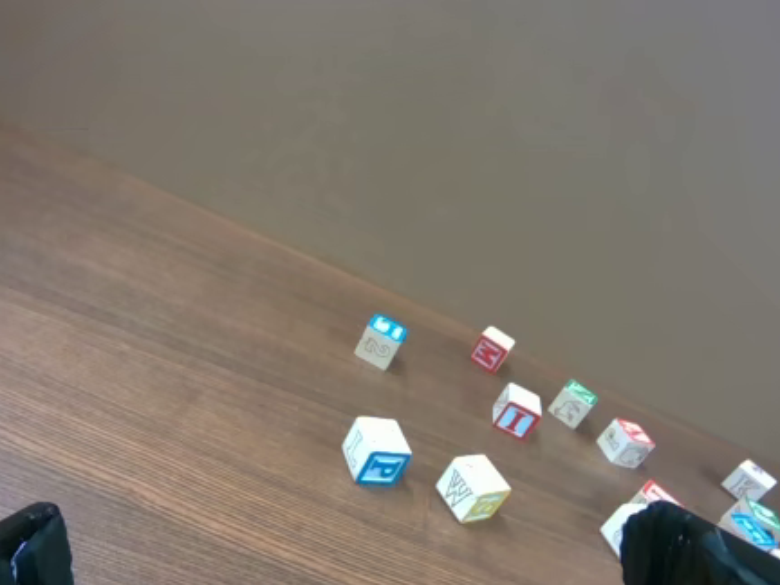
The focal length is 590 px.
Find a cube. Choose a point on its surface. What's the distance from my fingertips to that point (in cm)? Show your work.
Where the fingertips would meet: at (352, 534), depth ≈ 9.5 cm
Cube: at (473, 488), depth ≈ 36.6 cm
Ahead = object depth − fingertip depth = 36.6 − 9.5 = 27.1 cm
Right of the fingertips ≈ 7.3 cm
Down from the fingertips ≈ 6.7 cm
Total distance = √(ahead² + right² + down²) = √(27.1² + 7.3² + 6.7²) = 28.9 cm
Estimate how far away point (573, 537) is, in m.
0.409
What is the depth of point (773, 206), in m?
0.549
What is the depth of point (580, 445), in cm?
52.5
